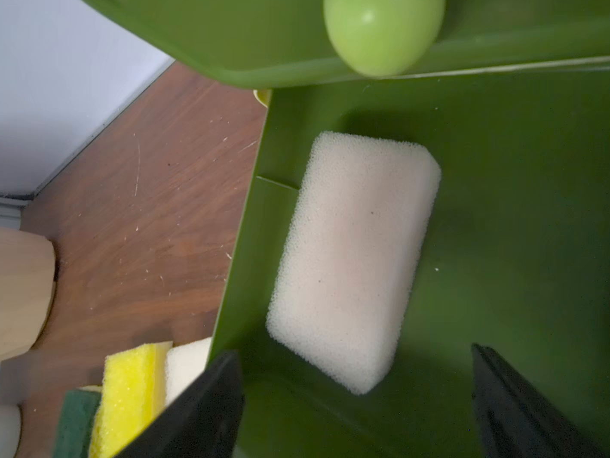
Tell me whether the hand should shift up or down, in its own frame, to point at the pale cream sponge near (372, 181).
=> up
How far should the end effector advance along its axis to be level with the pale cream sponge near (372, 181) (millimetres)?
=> 83
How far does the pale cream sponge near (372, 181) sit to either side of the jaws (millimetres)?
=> right 14
